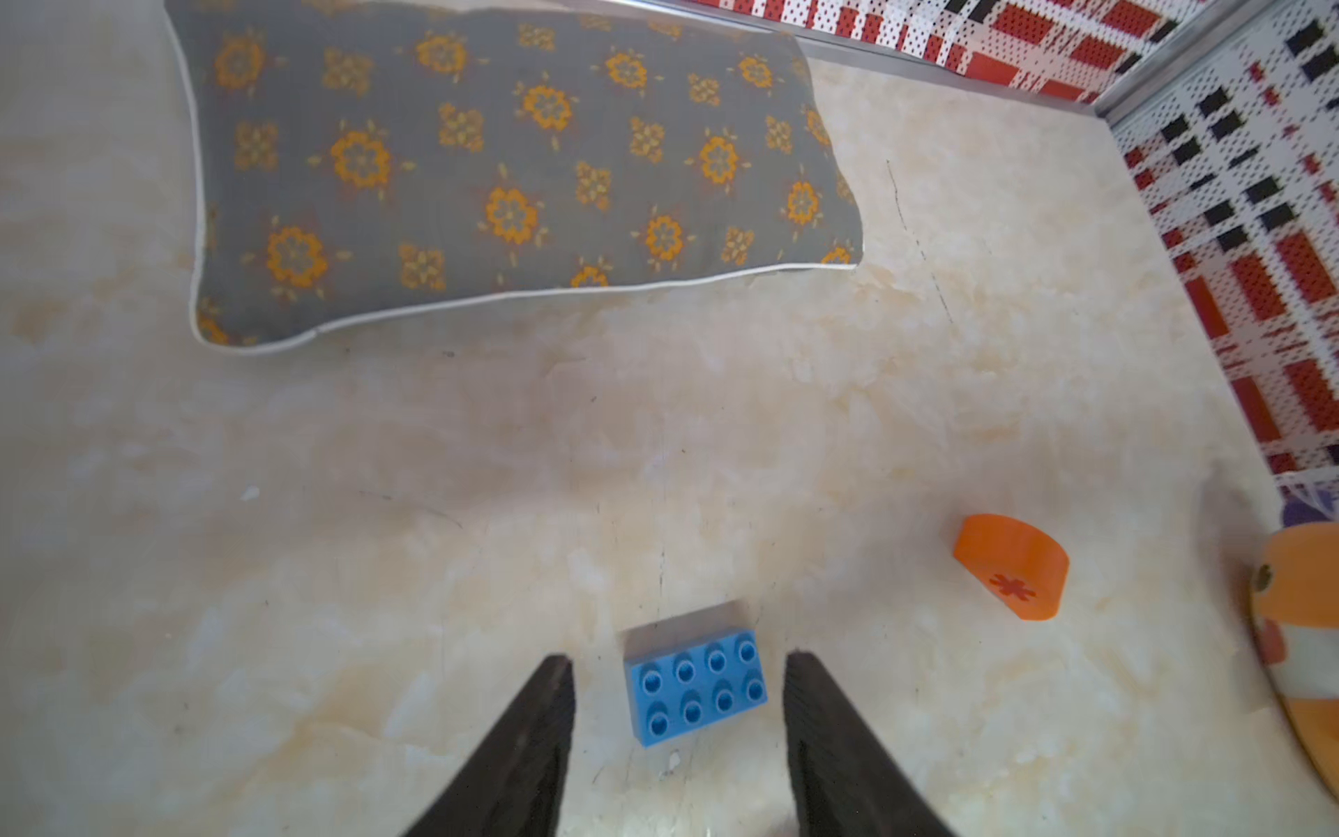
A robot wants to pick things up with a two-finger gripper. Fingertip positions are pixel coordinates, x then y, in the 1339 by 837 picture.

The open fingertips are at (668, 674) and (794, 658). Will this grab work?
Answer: No

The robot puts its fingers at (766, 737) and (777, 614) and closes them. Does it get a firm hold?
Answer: No

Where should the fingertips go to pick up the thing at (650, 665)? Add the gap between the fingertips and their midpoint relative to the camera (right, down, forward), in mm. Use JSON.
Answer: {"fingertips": [[681, 619], [704, 746]], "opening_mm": 54, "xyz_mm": [7, 123, 233]}

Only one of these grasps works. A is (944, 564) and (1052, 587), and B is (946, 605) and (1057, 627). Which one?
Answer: A

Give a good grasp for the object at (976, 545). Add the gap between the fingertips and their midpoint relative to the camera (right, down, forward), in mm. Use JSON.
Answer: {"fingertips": [[970, 599], [1015, 513]], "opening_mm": 73, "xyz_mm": [207, 86, 307]}

